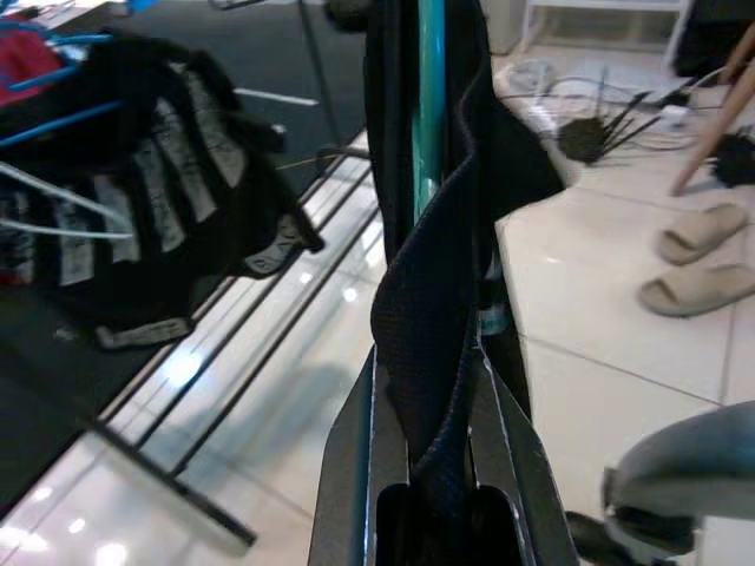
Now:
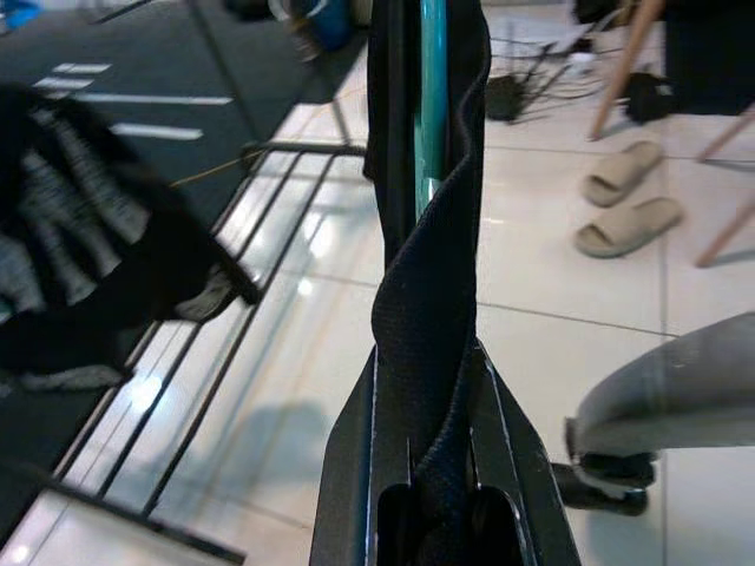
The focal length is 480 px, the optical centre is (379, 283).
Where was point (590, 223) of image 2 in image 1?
[658, 278]
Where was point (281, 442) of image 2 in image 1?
[310, 435]
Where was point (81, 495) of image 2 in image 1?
[121, 442]
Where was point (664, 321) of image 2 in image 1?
[723, 390]
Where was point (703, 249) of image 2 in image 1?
out of view
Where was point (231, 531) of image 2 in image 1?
[248, 510]
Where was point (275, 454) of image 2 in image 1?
[302, 445]
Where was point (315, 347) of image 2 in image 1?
[358, 350]
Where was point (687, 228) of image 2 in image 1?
out of view
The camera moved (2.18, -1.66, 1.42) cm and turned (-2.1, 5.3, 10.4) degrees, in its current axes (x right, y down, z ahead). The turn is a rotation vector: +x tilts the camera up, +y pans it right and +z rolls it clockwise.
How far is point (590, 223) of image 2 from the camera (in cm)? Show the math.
Match in image 1: (658, 278)
Lens distortion: small
With the camera's turn undone = (658, 278) rotated by (2.1, -5.3, -10.4) degrees = (596, 217)
Disparity in x = 596 - 590 = 6 px, too small to triangulate
Estimated depth: about 107.7 cm
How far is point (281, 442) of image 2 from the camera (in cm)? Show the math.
Match in image 1: (310, 435)
Lens distortion: small
With the camera's turn undone = (310, 435) rotated by (2.1, -5.3, -10.4) degrees = (293, 432)
Disparity in x = 293 - 281 = 12 px
Pixels from centre = 293 - 379 = -86 px
Depth = (focal length * move right - pixels from centre * move ahead) / disparity = (480 * 2.18 - (-86) * 1.42) / 12 = (1046.4 - (-122.12)) / 12 = 1168.52 / 12 = 97.4 cm
